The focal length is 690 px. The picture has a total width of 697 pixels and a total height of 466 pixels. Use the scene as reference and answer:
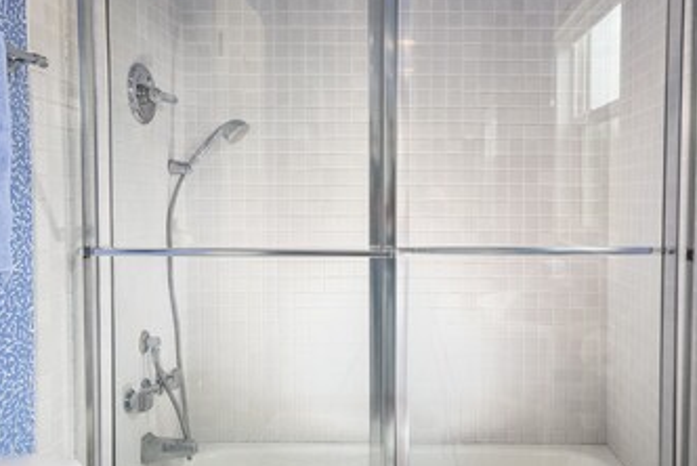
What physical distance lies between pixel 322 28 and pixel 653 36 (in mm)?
839

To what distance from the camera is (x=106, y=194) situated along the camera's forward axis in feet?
6.02

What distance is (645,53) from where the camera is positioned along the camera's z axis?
65.6 inches

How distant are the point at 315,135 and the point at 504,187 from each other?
51 cm

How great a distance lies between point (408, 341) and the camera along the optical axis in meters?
1.82

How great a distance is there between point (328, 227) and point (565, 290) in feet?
2.12

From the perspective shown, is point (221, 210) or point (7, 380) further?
point (221, 210)

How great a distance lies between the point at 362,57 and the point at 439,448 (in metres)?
1.05

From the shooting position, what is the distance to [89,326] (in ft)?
6.00

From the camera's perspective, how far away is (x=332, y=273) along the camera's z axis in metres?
1.81

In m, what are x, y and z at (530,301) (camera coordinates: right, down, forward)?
(0.49, 0.18, 1.80)

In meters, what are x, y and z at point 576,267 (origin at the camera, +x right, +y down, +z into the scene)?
(0.60, 0.09, 1.76)

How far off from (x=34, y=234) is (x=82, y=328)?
31cm

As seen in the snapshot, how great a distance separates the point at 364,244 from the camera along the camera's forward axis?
1.77 m

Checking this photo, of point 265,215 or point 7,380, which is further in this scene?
point 265,215

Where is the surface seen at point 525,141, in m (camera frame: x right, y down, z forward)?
(0.46, -0.24, 1.74)

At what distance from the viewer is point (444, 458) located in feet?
6.02

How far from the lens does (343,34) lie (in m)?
1.75

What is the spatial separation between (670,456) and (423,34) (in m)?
1.26

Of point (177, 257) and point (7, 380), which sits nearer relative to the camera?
point (7, 380)

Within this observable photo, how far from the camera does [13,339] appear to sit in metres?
1.56
